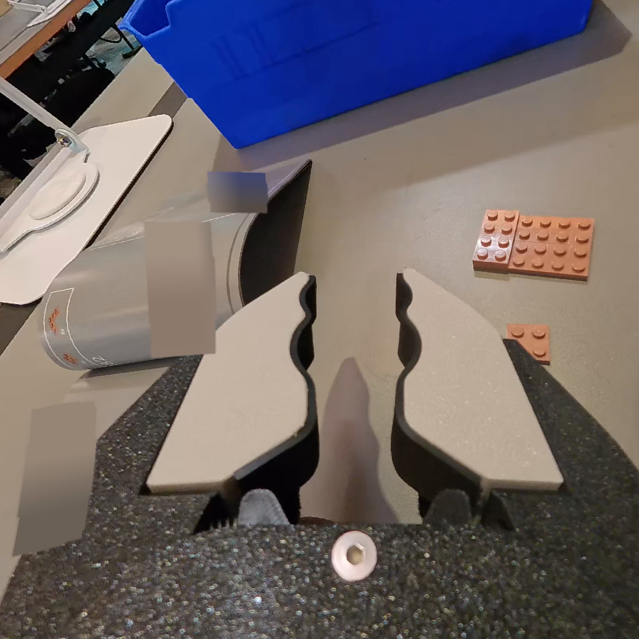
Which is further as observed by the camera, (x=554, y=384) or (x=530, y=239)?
(x=530, y=239)

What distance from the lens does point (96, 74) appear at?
1.877 metres

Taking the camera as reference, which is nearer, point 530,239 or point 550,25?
point 530,239

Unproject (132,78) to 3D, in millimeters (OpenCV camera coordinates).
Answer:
(-239, -316, 500)

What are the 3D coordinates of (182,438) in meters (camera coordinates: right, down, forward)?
(-0.025, 0.022, 0.074)

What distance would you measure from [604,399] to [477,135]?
16.5 centimetres

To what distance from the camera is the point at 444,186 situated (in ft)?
0.669

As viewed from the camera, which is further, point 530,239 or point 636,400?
point 530,239

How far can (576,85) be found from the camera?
0.198 meters

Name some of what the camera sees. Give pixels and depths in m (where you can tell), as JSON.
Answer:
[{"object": "blue bin", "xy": [394, 18], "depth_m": 0.213}, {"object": "small brown plate", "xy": [530, 340]}]

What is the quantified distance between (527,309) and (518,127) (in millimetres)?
121

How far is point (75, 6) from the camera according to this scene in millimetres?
1448

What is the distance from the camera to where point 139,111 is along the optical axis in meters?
0.432

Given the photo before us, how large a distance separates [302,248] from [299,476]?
6.58 inches

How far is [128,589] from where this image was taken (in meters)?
0.051

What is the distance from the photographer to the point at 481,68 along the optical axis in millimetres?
239

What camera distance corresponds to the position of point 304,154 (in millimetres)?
273
